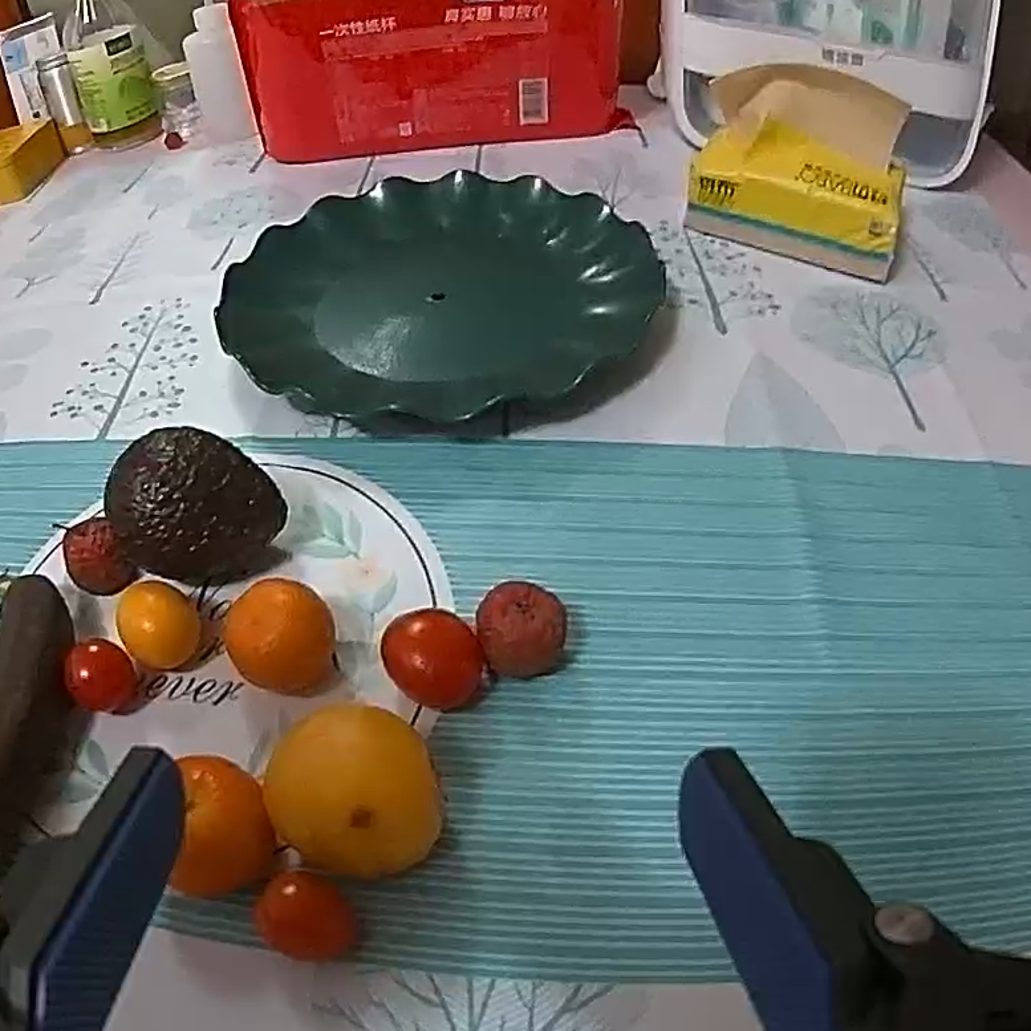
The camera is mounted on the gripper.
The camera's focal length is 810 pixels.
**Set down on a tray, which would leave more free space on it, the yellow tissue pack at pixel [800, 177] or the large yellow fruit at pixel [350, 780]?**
the large yellow fruit

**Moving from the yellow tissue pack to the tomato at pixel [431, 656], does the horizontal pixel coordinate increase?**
no

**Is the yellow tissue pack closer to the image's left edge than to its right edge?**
no

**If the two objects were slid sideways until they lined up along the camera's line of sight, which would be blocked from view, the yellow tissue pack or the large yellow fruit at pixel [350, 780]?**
the yellow tissue pack

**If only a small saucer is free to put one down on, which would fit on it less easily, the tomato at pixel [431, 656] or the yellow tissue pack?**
the yellow tissue pack

